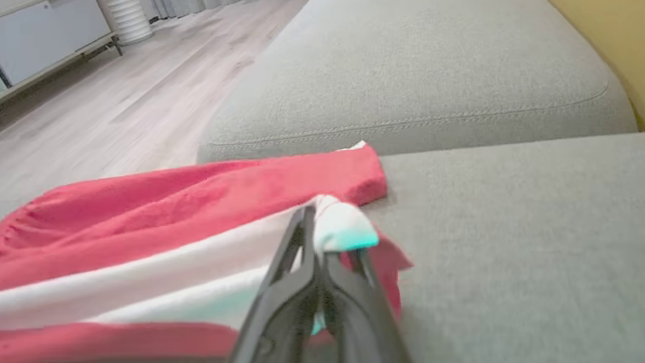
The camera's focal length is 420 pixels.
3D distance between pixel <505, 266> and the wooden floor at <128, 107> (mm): 1990
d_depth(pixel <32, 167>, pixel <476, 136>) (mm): 1112
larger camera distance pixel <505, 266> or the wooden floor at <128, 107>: wooden floor at <128, 107>
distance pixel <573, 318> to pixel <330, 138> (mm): 359
